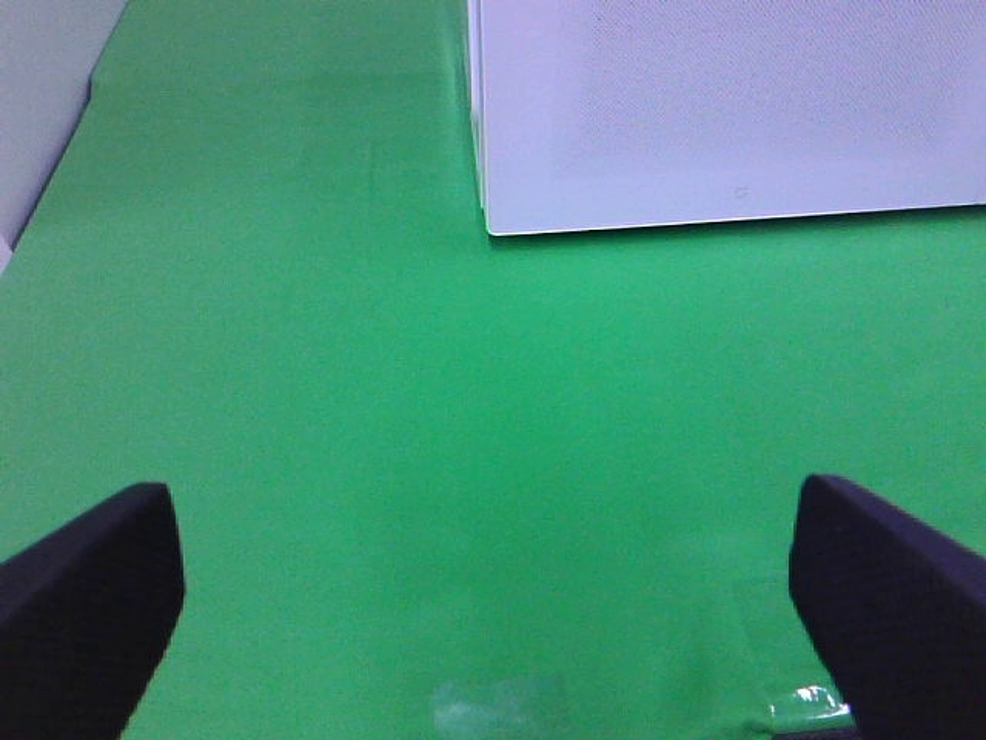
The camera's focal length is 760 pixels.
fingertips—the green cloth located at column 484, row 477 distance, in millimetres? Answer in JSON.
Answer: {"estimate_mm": 293}
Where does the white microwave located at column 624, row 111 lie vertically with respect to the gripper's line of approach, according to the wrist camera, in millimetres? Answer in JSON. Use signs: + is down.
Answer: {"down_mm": -36}
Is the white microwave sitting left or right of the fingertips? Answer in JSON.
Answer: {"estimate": "right"}
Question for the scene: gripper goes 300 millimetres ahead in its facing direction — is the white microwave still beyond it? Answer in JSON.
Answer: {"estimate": true}
